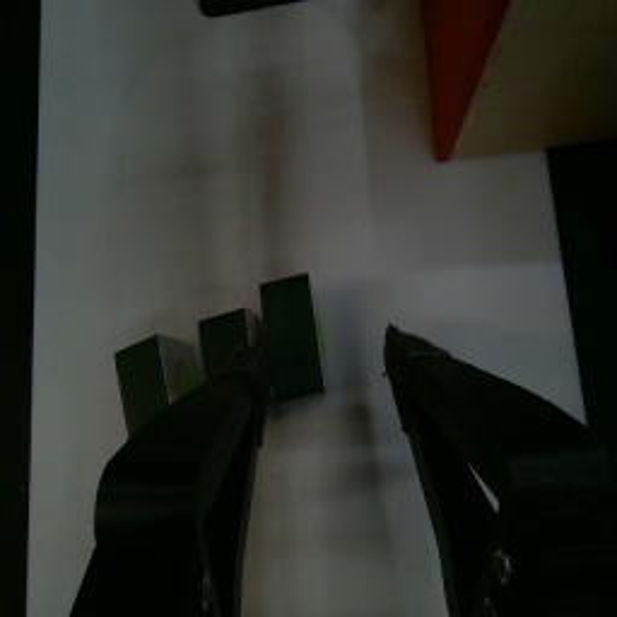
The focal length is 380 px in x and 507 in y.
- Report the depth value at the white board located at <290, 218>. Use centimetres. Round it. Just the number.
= 19
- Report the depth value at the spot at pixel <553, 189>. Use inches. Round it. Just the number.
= 7
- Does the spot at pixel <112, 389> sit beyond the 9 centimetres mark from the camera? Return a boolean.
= true
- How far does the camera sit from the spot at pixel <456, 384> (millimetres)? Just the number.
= 97
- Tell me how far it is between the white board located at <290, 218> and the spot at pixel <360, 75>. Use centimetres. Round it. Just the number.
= 7
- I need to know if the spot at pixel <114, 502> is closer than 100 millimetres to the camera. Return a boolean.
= true
